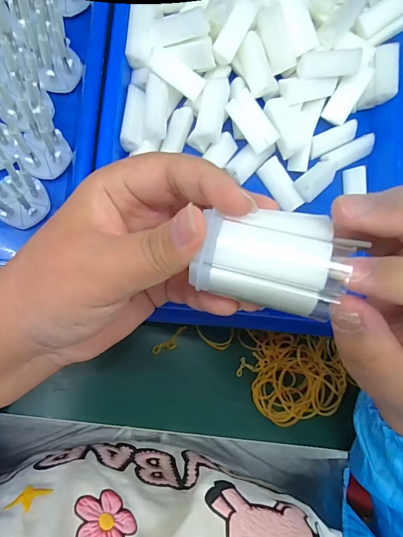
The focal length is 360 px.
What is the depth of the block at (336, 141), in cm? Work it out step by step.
Endpoints: (311, 149), (357, 126)
True span ≈ 4.4 cm
Span in the image = √((357 − 311)² + (149 − 126)²) = 51 px
Depth = focal length × true span / span in the image = 360 × 4.4 / 51 = 31.1 cm
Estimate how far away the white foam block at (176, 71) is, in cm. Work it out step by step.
Endpoints: (151, 53), (201, 93)
True span ≈ 4.8 cm
Span in the image = √((201 − 151)² + (93 − 53)²) = 64 px
Depth = focal length × true span / span in the image = 360 × 4.8 / 64 = 27.0 cm
